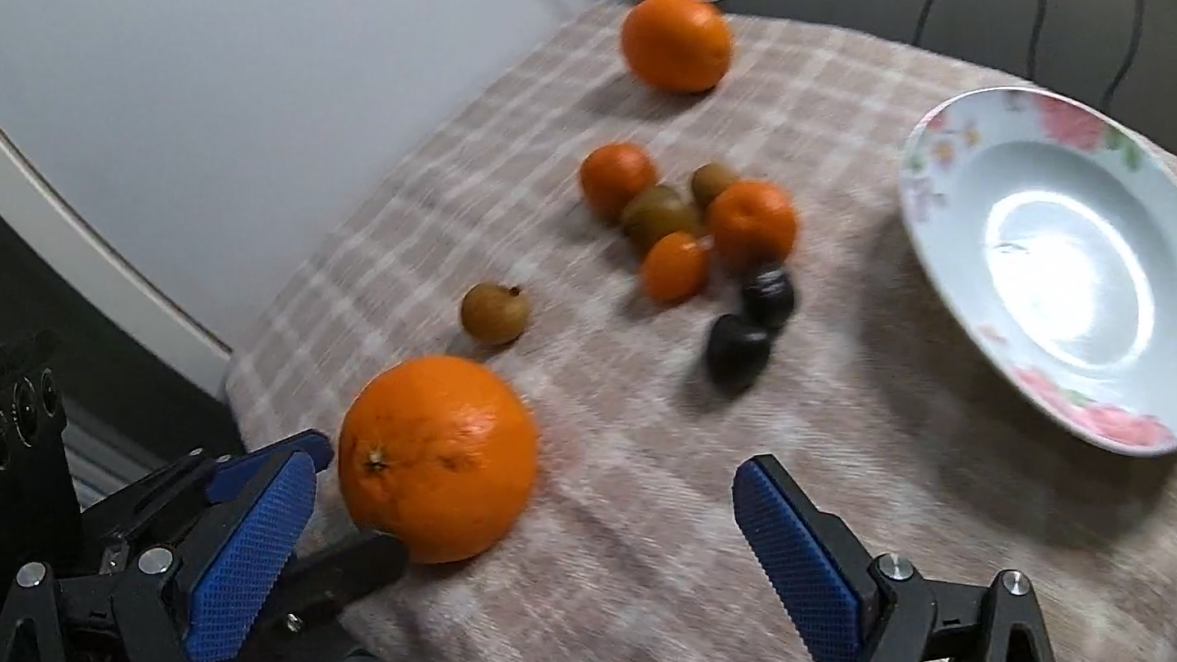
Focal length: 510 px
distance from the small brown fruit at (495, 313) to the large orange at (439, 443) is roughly 81mm
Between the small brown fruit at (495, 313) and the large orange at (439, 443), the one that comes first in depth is the large orange.
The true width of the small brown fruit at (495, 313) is 30mm.
